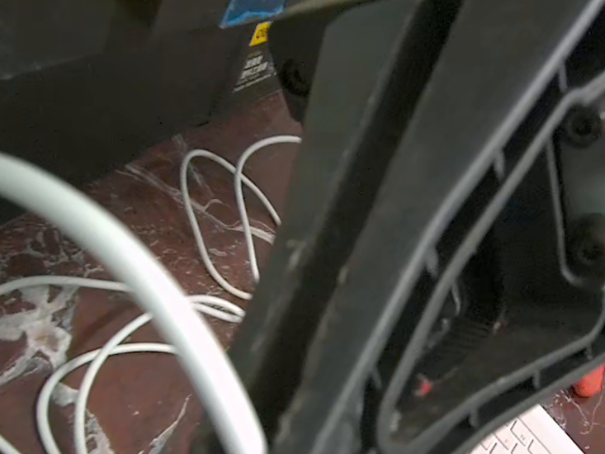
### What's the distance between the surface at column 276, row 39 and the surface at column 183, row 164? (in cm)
25 cm

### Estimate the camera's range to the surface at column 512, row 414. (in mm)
77 mm

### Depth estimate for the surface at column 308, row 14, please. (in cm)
11 cm

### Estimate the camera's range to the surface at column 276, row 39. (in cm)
12 cm

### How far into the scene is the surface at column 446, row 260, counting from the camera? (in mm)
66 mm

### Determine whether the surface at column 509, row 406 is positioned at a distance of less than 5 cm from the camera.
No

